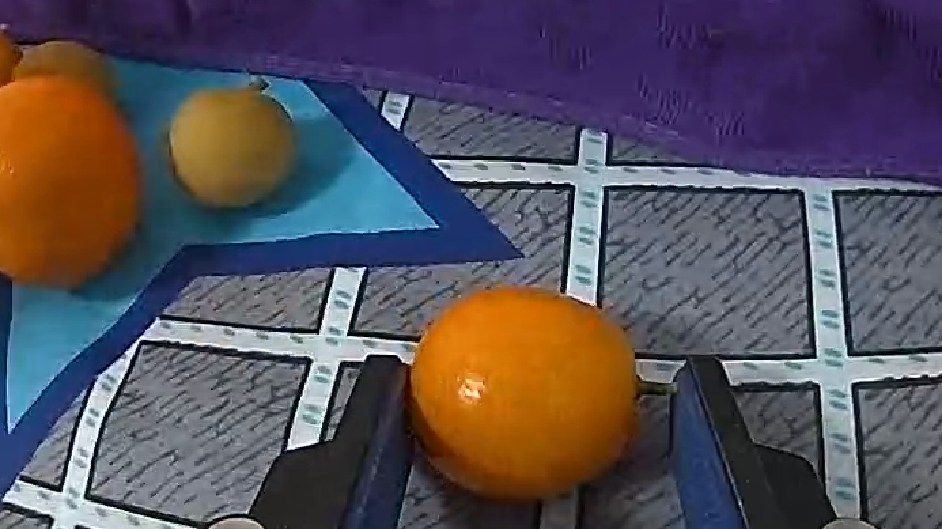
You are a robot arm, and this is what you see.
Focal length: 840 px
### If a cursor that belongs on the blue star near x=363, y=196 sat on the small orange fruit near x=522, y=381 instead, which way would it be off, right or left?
right

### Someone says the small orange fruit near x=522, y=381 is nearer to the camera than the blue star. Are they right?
yes

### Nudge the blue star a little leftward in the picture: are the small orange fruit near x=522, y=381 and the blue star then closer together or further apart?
further apart

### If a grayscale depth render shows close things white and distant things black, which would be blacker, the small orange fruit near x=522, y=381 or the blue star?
the blue star

